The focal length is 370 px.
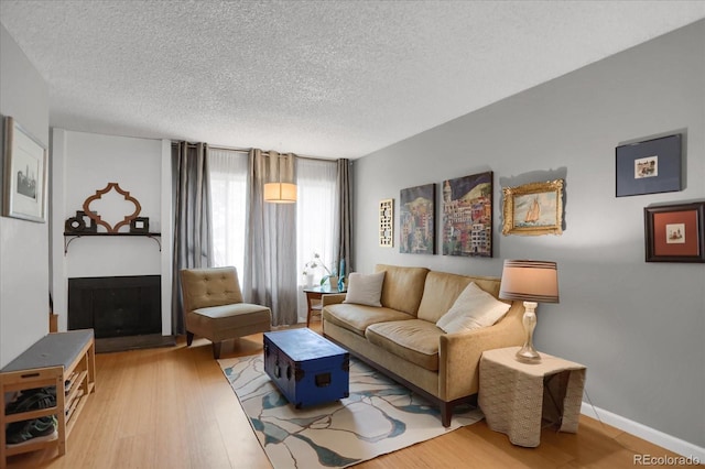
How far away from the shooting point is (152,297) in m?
4.79

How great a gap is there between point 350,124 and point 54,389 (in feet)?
11.3

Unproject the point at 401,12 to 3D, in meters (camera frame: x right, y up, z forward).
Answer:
(0.28, 1.25, 2.07)

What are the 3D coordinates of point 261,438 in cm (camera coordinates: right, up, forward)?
(-59, -133, 238)

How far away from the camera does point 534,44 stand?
7.87 ft

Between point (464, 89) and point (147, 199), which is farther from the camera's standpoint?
point (147, 199)

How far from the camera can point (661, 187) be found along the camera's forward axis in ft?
7.55

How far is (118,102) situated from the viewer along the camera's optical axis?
3500mm

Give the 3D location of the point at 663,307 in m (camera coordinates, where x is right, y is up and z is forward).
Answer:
(1.94, -0.46, 2.29)

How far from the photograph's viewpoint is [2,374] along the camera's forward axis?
2.12 meters

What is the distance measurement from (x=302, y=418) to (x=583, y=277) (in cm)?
231

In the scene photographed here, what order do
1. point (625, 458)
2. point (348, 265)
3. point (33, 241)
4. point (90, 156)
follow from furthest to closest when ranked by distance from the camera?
point (348, 265) > point (90, 156) > point (33, 241) > point (625, 458)

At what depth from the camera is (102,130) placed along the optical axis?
4.41 metres

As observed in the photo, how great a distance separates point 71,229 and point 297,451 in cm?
404

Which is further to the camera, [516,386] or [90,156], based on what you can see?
[90,156]

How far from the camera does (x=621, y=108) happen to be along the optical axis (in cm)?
251

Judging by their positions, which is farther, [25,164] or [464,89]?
[464,89]

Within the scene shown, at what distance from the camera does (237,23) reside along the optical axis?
218 cm

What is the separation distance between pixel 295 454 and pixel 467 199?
2.72 meters

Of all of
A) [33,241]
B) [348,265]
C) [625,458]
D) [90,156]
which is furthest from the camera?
[348,265]

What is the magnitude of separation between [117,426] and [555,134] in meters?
3.90

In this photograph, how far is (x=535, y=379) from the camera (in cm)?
226

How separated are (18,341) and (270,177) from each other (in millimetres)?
3516
